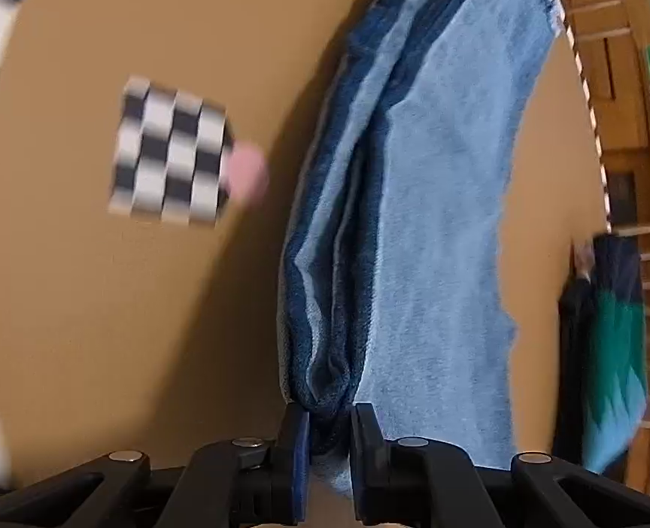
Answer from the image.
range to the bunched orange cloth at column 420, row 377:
no bunched orange cloth in this image
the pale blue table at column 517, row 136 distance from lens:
pale blue table not visible
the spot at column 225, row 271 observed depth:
0.216 m
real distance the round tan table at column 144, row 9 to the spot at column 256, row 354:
0.143 m
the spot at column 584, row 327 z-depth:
0.560 m
